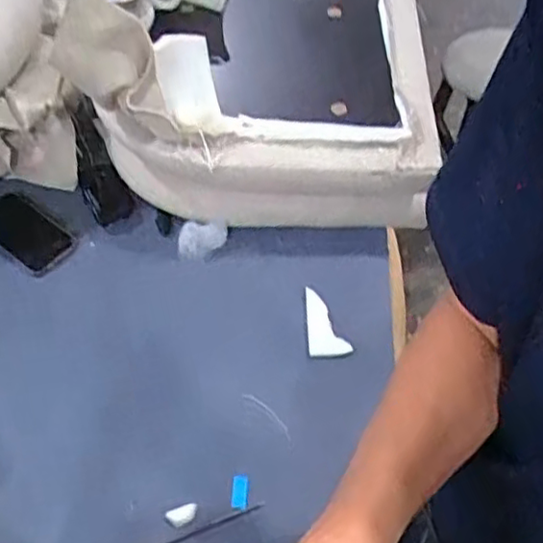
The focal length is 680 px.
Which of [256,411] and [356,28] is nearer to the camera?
[256,411]

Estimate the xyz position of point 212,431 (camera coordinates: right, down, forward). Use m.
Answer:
(-0.069, 0.188, 0.786)

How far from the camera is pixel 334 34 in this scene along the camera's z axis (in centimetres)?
98.5

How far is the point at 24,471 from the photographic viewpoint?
2.409 feet

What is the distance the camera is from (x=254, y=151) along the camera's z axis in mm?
828

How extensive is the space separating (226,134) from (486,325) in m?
0.50

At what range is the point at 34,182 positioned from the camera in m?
0.99

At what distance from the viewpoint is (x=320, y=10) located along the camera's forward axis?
99.9cm

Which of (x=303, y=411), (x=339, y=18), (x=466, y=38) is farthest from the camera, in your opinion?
(x=466, y=38)

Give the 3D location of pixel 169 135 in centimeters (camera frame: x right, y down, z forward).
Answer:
(-12.4, -16.3, 83.5)

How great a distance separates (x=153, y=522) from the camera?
2.320 feet

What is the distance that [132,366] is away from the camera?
2.736ft

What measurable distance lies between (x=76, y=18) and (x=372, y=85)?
0.42 meters

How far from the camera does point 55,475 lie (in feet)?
2.43

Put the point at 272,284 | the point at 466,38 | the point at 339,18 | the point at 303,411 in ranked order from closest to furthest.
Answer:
the point at 303,411 → the point at 272,284 → the point at 339,18 → the point at 466,38

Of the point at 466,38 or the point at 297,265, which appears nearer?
the point at 297,265

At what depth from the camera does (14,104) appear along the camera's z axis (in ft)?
2.87

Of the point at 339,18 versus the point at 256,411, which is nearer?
the point at 256,411

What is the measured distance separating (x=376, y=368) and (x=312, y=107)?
37.3 centimetres

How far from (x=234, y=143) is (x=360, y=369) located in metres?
0.31

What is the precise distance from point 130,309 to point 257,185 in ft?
0.75

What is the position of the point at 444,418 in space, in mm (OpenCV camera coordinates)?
(100, 85, 392)

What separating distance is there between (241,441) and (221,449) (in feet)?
0.08
